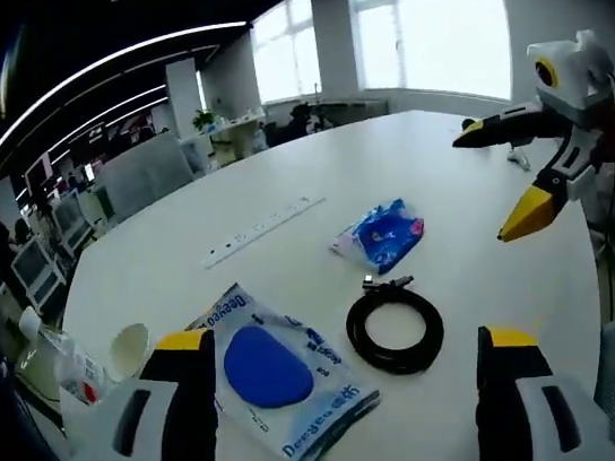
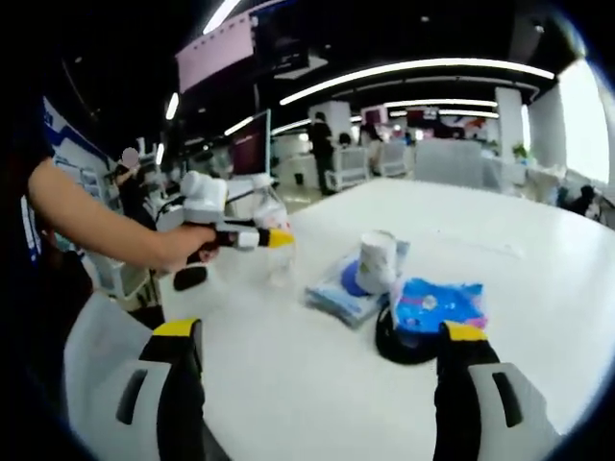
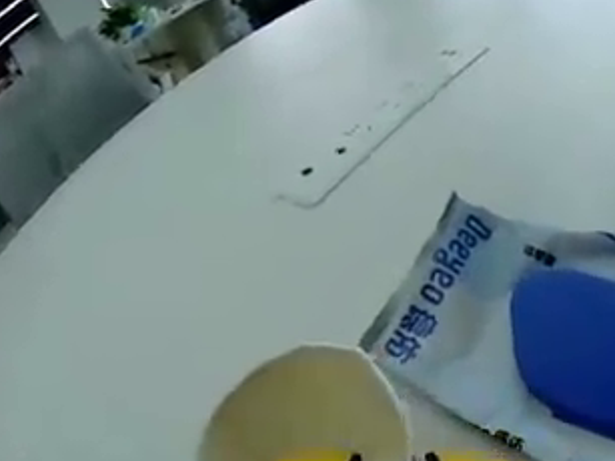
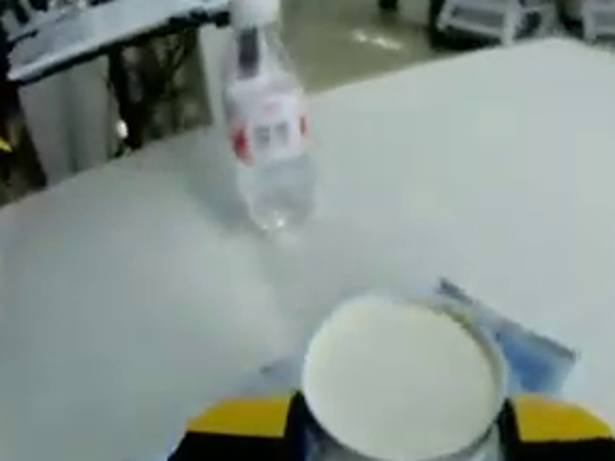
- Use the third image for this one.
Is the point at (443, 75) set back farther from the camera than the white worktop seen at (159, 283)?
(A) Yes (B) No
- A
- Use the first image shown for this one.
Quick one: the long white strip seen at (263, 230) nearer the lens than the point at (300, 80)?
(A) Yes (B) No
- A
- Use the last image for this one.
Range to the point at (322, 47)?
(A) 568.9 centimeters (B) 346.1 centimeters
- B
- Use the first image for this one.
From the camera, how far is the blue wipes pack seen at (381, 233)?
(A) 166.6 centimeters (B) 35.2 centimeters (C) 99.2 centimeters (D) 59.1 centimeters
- B
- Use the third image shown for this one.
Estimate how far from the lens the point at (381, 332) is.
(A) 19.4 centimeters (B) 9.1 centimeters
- A
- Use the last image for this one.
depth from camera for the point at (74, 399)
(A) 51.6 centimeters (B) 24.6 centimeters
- B
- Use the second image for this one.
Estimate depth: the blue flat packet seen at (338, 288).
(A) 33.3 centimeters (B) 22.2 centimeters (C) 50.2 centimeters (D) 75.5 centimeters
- A
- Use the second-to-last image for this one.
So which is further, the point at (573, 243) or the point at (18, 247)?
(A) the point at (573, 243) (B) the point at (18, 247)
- B
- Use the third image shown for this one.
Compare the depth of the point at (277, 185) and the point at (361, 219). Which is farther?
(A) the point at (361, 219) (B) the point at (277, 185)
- B
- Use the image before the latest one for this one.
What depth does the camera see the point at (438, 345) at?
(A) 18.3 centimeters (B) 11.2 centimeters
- A
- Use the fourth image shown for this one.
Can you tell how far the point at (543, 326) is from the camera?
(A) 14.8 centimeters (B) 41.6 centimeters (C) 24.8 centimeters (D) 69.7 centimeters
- C
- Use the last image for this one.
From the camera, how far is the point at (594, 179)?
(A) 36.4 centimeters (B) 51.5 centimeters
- A
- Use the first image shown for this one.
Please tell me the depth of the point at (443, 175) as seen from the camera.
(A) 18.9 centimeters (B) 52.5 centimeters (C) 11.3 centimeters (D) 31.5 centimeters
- B
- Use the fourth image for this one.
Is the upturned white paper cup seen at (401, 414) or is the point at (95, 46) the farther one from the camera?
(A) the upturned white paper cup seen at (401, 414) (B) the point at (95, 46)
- B
